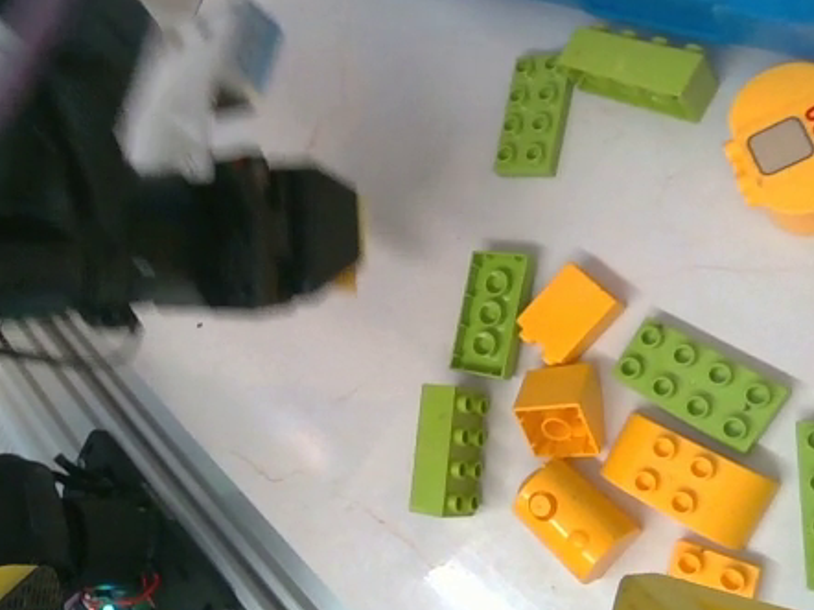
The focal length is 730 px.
**Question:** If a laser pointer's dot moved from the green lego seen at (448, 454) to the orange block seen at (579, 526) on a screen displaying this picture, would it travel right or left?
a) left
b) right
**Answer:** b) right

**Question:** Putting the orange block seen at (579, 526) into the spot the green lego seen at (448, 454) currently occupies means moving it which way in the image, left or right?
a) right
b) left
**Answer:** b) left

